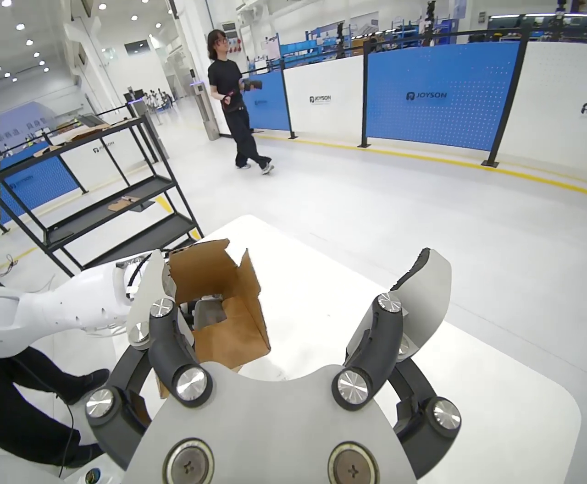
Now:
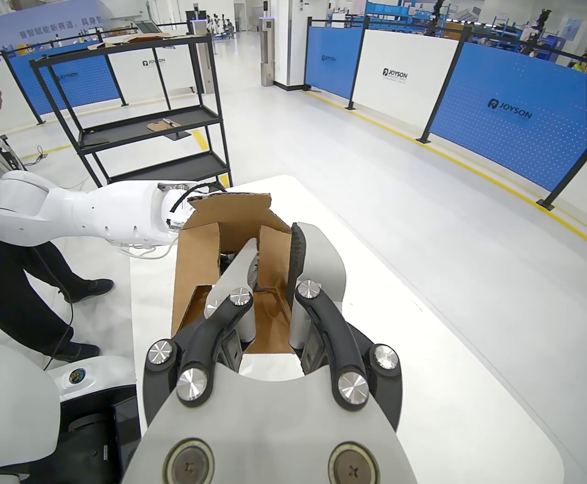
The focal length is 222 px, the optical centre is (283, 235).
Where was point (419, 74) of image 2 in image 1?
[340, 92]
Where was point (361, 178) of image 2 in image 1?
[322, 195]
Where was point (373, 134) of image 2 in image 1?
[322, 153]
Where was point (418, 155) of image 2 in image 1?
[364, 159]
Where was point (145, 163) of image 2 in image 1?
[116, 241]
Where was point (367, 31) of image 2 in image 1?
[285, 70]
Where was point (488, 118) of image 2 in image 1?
[411, 109]
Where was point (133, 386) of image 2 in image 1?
hidden
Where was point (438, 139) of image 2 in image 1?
[376, 140]
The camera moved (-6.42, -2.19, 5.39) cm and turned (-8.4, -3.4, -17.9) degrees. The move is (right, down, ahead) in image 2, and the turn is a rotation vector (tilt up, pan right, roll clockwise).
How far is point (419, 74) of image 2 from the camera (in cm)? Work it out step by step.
Match in image 1: (340, 92)
Lens distortion: too large to triangulate
Estimated depth ≈ 243.8 cm
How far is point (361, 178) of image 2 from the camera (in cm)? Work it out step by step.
Match in image 1: (322, 195)
Lens distortion: small
Without the rotation = (322, 195) rotated by (8.4, 3.4, 17.9) degrees = (353, 177)
Disparity in x = 353 - 361 = -8 px, too small to triangulate
Estimated depth ≈ 201.1 cm
